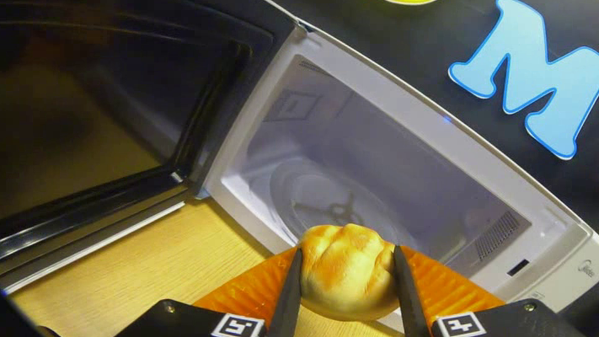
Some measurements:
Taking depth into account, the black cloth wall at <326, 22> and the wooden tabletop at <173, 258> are 22 inches apart.
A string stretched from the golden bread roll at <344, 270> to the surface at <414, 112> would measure 5 inches.
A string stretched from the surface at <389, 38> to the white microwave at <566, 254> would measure 20 inches.
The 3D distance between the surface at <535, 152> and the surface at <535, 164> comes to 1 inch.
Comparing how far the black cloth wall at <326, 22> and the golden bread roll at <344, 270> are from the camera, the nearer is the golden bread roll.
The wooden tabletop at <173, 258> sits 10 inches from the camera.
